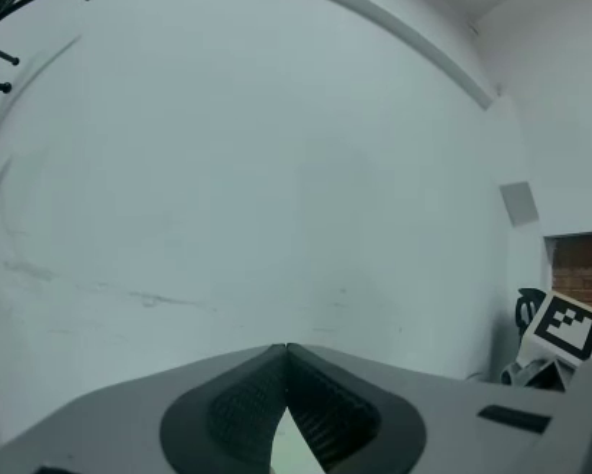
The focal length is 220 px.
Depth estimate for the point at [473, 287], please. I'd estimate 68.0 centimetres.
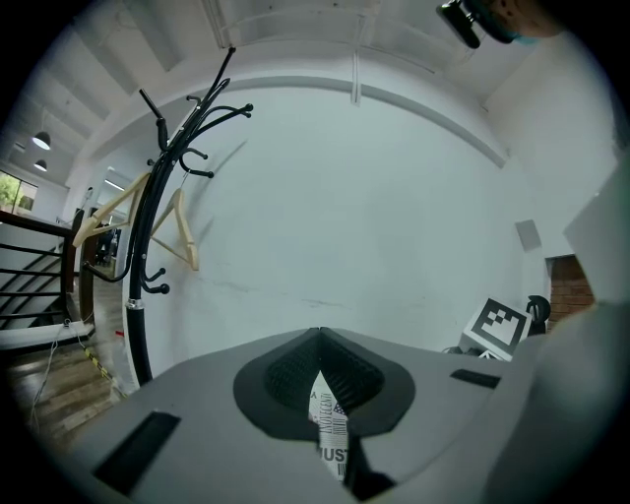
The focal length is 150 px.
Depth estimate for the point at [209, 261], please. I'd estimate 45.3 centimetres.
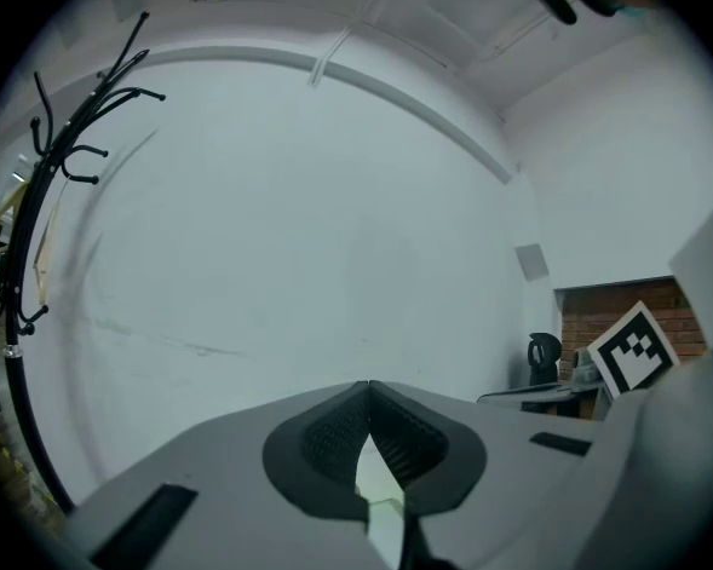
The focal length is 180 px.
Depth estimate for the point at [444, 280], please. I'd estimate 59.9 centimetres.
